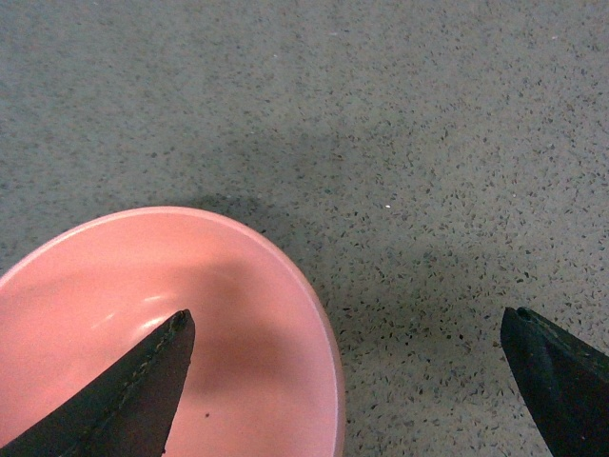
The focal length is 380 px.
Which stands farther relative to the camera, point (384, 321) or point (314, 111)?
point (314, 111)

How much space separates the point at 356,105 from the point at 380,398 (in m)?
0.16

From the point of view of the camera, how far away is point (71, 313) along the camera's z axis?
15.9 cm

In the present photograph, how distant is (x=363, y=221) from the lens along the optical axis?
196mm

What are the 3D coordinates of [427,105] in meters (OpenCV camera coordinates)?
(0.072, -0.075, 0.221)

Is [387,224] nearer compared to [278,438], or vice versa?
[278,438]

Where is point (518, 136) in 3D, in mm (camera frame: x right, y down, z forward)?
(118, -53, 208)

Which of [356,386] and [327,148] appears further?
[327,148]

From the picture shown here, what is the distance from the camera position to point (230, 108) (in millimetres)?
233

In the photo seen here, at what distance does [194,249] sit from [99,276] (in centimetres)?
4.3

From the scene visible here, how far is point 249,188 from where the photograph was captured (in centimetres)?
20.9

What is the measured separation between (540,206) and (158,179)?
206 millimetres

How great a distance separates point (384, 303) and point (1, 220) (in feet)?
0.72

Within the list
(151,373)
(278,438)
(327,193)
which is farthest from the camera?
(327,193)

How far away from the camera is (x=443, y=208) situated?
0.19 meters

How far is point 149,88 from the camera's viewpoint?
24.5cm

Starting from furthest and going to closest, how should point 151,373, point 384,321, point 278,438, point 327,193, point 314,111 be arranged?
1. point 314,111
2. point 327,193
3. point 384,321
4. point 278,438
5. point 151,373

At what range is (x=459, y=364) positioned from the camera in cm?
16.5

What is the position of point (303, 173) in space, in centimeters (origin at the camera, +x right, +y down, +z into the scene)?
(-0.1, -3.3, 21.0)

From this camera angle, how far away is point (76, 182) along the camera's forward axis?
22.1cm

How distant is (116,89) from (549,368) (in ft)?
0.90

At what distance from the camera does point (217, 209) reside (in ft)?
0.68

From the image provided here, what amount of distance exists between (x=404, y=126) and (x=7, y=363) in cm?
21.6
